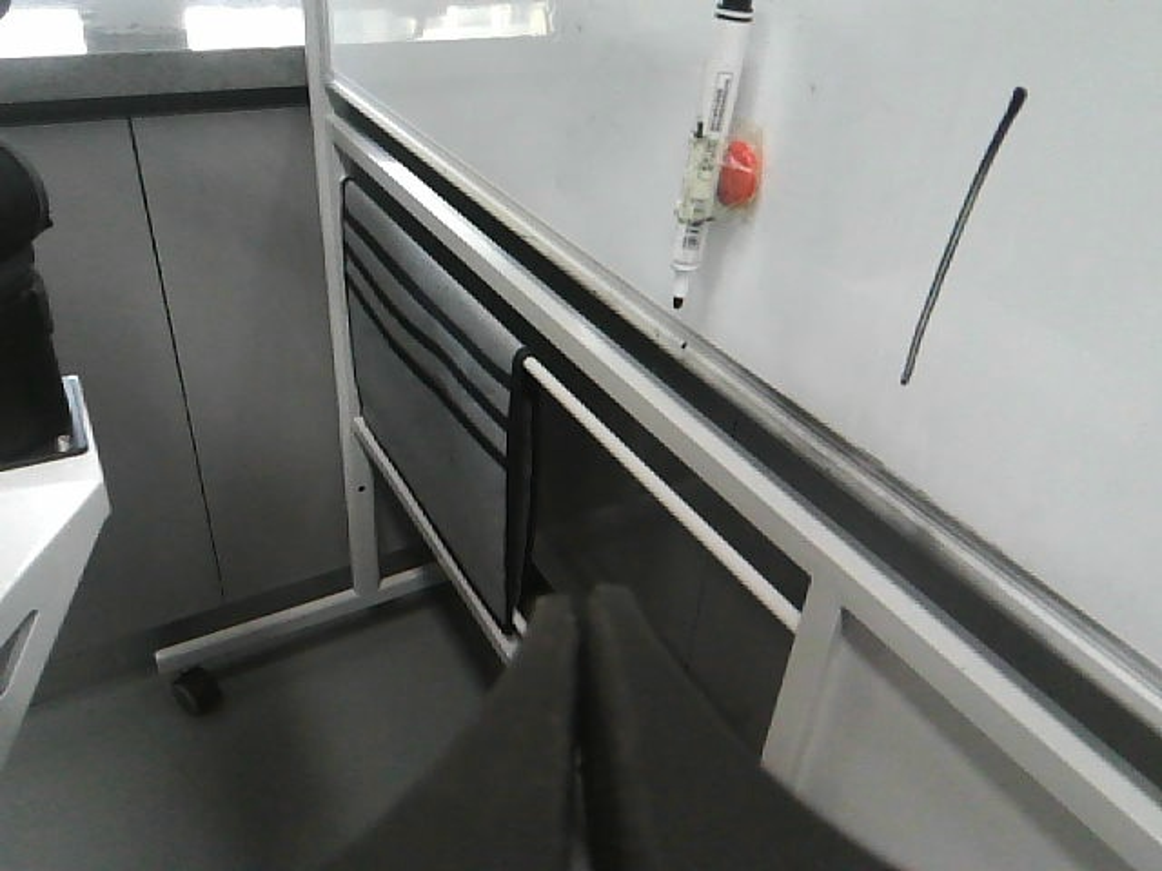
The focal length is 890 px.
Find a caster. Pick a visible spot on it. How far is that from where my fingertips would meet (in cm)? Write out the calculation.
Where the fingertips would meet: pixel (593, 657), depth ≈ 11.7 cm
Caster: pixel (191, 686), depth ≈ 127.8 cm
Forward = object depth - fingertip depth = 127.8 - 11.7 = 116.1 cm
Right of the fingertips ≈ -56.6 cm
Down from the fingertips ≈ 35.4 cm
Total distance = sqrt(forward^2 + right^2 + down^2) = sqrt(116.1^2 + (-56.6)^2 + 35.4^2) = 133.9 cm
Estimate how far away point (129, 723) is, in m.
1.261
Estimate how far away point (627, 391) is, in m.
0.518
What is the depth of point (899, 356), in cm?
34.2
